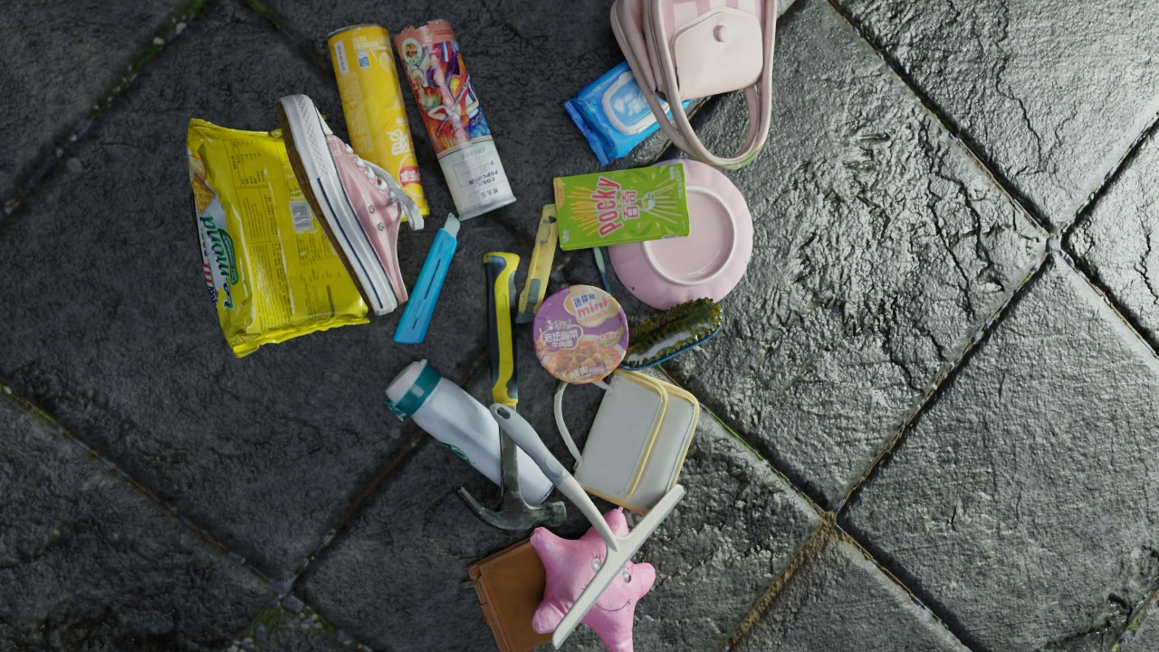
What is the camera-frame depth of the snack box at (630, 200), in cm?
98.9
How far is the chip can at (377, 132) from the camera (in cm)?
93.3
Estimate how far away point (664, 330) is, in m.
0.993
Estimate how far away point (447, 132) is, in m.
0.914
